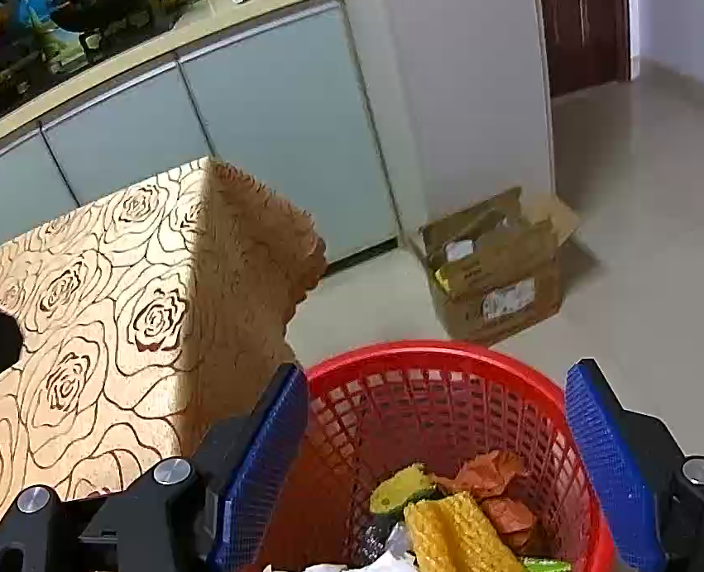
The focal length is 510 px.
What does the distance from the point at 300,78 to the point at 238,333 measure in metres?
0.792

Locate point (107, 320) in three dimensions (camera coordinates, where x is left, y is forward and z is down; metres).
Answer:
(0.207, 0.393, 0.031)

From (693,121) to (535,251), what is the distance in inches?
46.13

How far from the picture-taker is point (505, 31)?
0.847 metres

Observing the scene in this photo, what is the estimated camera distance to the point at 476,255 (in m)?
1.004

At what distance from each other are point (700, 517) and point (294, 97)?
3.774 feet

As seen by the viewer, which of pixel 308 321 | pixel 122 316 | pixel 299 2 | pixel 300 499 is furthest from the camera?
pixel 308 321

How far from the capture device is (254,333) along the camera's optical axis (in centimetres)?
50.5

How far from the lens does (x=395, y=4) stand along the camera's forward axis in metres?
0.777

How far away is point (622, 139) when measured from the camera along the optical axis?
1.560 m

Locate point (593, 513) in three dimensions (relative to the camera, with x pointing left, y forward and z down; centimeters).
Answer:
(-10.4, 19.4, 10.6)

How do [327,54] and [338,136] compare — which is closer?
[327,54]

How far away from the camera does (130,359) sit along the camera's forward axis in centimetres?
34.7

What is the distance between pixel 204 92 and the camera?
3.387ft

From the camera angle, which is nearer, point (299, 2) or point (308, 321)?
point (299, 2)

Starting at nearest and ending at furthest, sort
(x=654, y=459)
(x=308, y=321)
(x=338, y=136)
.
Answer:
(x=654, y=459), (x=338, y=136), (x=308, y=321)

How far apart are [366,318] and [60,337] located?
93.9 cm

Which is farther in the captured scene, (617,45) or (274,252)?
(617,45)

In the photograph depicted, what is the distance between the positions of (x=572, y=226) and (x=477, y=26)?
1.474 feet

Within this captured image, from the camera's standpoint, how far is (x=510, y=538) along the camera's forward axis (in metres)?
0.249

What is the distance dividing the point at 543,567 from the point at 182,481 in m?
0.221

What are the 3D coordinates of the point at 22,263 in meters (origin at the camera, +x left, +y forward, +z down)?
(0.417, 0.542, -0.019)

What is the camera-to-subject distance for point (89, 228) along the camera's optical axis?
1.785 ft
